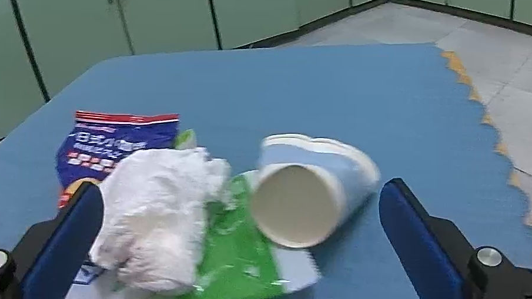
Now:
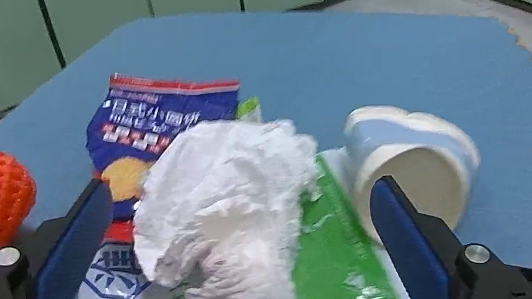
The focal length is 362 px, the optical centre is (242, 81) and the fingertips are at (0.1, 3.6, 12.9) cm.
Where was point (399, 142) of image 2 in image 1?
[284, 162]
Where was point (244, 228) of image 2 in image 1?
[161, 226]
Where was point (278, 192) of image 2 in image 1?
[187, 200]
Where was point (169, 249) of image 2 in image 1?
[106, 239]
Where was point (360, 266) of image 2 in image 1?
[257, 260]
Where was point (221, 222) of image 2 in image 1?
[143, 221]
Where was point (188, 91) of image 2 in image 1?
[138, 123]
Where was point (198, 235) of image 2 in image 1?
[127, 230]
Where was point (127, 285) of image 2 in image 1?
[85, 273]
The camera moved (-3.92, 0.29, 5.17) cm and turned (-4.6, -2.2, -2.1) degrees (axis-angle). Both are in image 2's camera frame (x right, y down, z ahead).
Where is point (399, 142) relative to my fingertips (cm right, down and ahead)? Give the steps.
Match in image 1: (284, 162)
Lens distortion: too large to triangulate
Depth: about 14.3 cm
Right of the camera: about 6.7 cm
Down from the camera: about 2.6 cm
From the fingertips = (right, down, depth) - fingertips = (6.7, 2.6, 14.3) - (0.1, 3.6, 12.9) = (6.6, -1.0, 1.4) cm
Would the fingertips close on that exact spot? no
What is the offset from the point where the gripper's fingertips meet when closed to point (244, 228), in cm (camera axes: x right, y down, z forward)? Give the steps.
Match in image 1: (161, 226)
Lens distortion: too large to triangulate
Depth: about 13.2 cm
Right of the camera: about 0.1 cm
Down from the camera: about 5.7 cm
From the fingertips = (right, down, depth) - fingertips = (0.1, 5.7, 13.2) - (0.1, 3.6, 12.9) = (0.0, 2.1, 0.3) cm
Would the fingertips close on that exact spot? no
